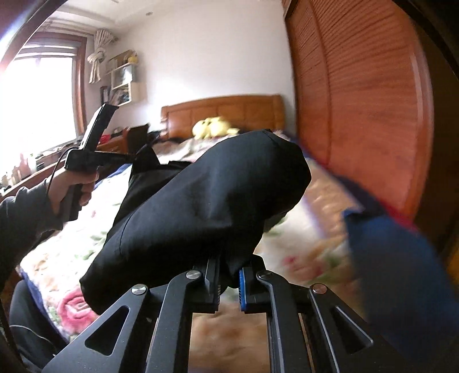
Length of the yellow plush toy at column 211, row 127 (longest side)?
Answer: 0.41 m.
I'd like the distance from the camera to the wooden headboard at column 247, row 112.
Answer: 1.90 m.
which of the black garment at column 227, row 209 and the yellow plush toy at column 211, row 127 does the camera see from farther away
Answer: The yellow plush toy.
